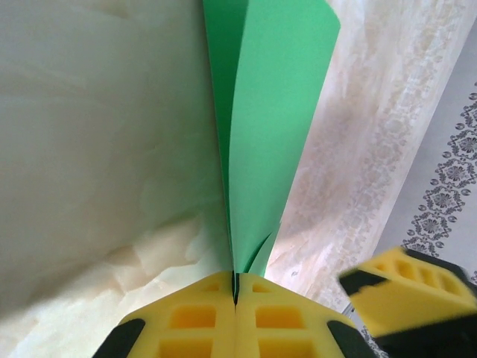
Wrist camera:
* **fingertip-to-folded green paper located at 272,112 displacement (cm; use signs: + is right and up and forward):** [+1.5, +4.4, +5.5]
